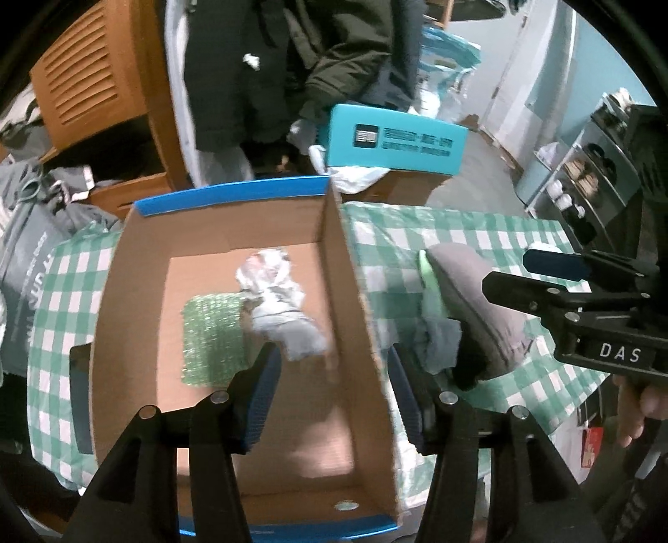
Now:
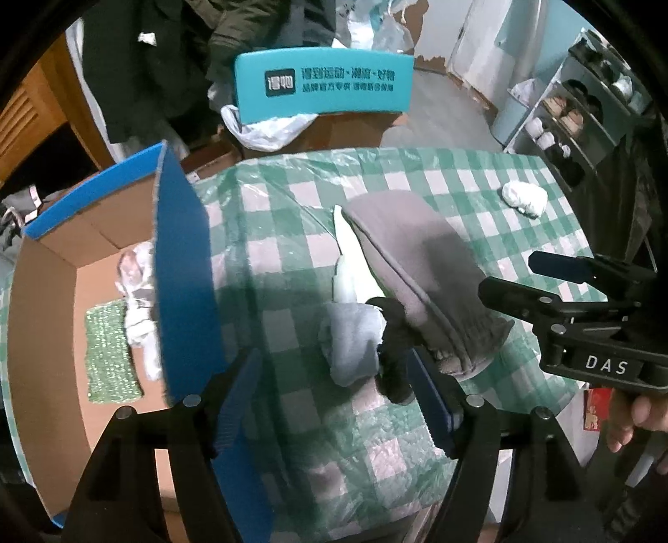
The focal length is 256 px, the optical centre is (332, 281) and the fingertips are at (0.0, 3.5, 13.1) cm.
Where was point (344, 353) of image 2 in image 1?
[439, 349]
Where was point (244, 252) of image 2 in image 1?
[362, 273]
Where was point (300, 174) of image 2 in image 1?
[394, 221]
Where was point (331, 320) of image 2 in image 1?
[429, 327]
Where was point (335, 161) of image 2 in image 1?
[418, 215]
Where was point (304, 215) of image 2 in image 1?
[398, 253]
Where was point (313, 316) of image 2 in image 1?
[412, 325]
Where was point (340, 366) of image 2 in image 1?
[436, 358]
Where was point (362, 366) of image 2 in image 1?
[449, 359]
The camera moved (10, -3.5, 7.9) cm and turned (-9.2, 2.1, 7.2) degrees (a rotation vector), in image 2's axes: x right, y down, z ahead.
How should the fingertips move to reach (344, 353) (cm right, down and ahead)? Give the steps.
Match in image 1: (439, 349)
Lens distortion: too large to triangulate
Depth by eye: about 17.9 cm
Right of the camera: about 0.8 cm
Down from the camera: about 5.2 cm
From the fingertips = (right, down, depth) - fingertips = (0.8, 5.2, 17.9) - (0.0, 3.5, 13.1) = (0.8, 1.7, 4.8) cm
Would the fingertips close on that exact spot? no
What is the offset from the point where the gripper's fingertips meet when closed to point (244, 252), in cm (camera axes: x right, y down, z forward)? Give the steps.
Match in image 1: (362, 273)
Lens distortion: small
Corrected for the turn = (362, 273) rotated by (9.2, -2.1, -7.2) degrees = (349, 228)
Disparity in x = 349 - 244 = 105 px
Pixels from centre = 349 - 332 = 17 px
Depth = (focal length * move right - pixels from centre * move ahead) / disparity = (256 * 10 - 17 * 7.9) / 105 = (2560 - 134.3) / 105 = 2425.7 / 105 = 23.1 cm
Right of the camera: about -8.3 cm
Down from the camera: about -2.8 cm
From the fingertips = (right, down, depth) - fingertips = (-8.3, -2.8, 23.1) - (0.0, 3.5, 13.1) = (-8.3, -6.3, 10.0) cm
Would the fingertips close on that exact spot? no
